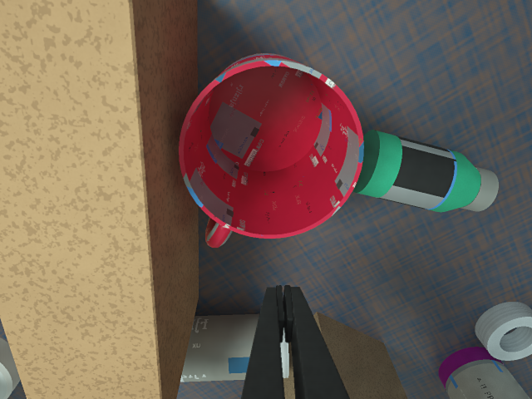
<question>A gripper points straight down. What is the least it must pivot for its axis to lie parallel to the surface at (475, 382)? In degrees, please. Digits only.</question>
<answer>0</answer>
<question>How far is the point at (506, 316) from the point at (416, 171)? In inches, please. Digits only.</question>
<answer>7.6</answer>
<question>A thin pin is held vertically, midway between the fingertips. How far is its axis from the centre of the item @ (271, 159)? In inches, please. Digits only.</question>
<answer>1.6</answer>
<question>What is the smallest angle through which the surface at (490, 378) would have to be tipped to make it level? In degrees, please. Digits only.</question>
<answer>90</answer>
